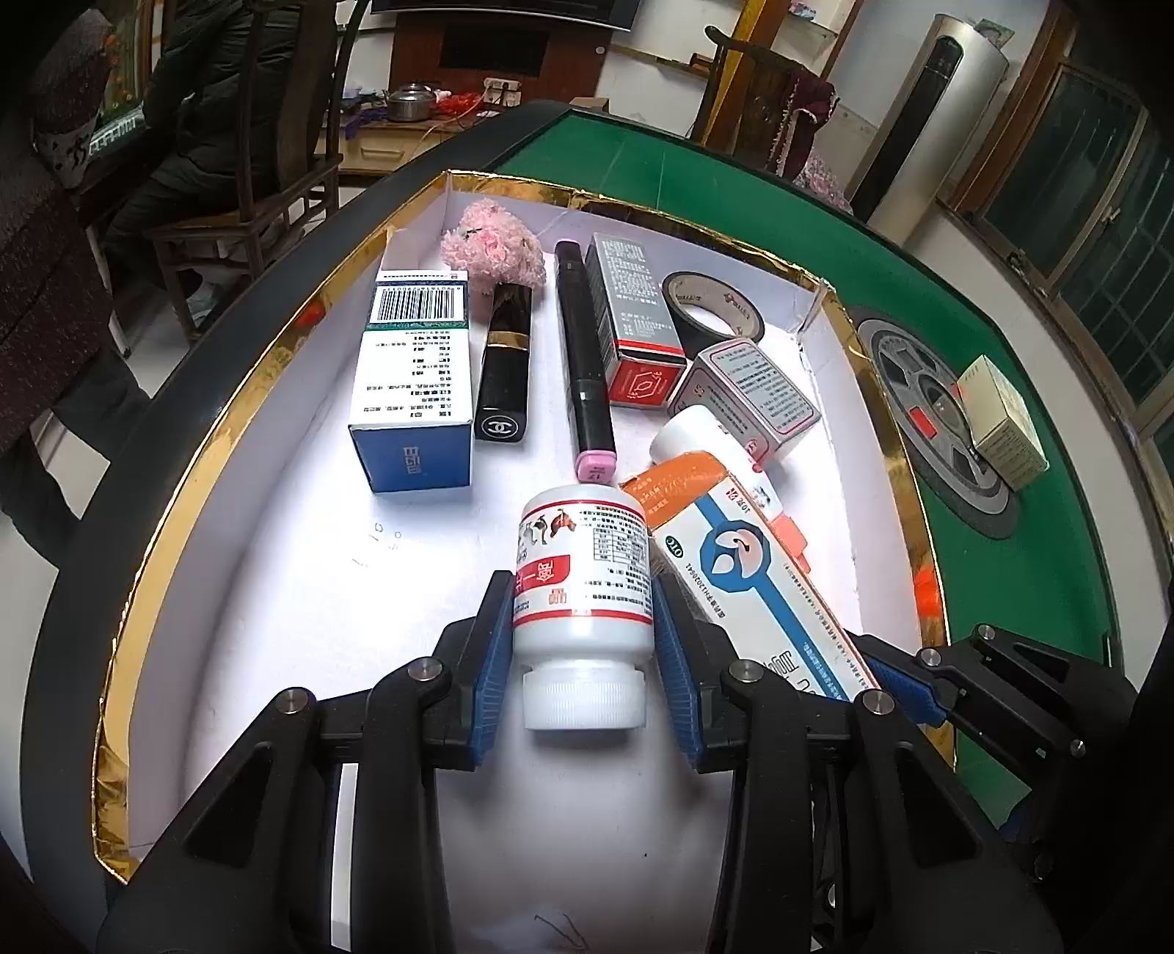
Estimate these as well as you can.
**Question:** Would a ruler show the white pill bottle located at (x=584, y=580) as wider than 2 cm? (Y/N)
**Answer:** Y

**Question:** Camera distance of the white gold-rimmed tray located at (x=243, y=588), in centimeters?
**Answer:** 10.3

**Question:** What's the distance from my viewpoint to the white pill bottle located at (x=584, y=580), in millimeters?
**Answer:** 96

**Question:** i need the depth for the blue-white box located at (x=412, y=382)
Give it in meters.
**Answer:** 0.115

